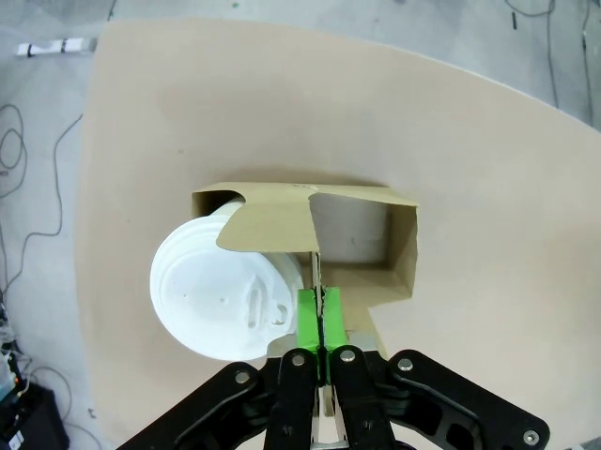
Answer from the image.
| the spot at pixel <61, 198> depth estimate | 48.8in |
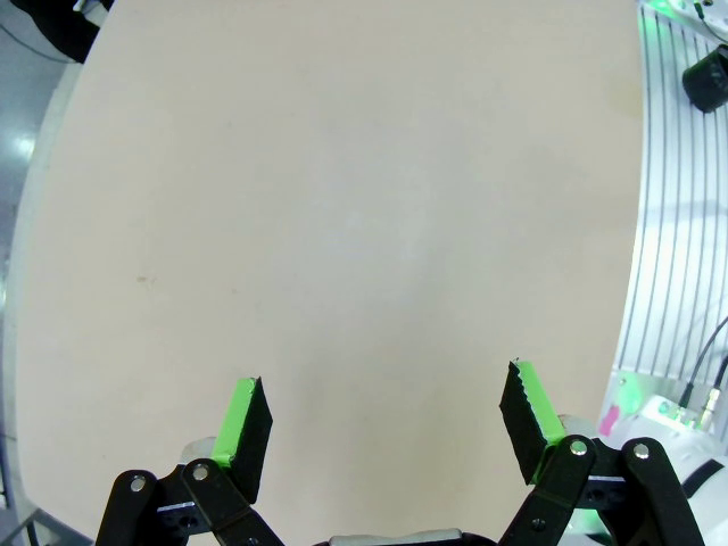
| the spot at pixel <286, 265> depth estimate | 13.4in |
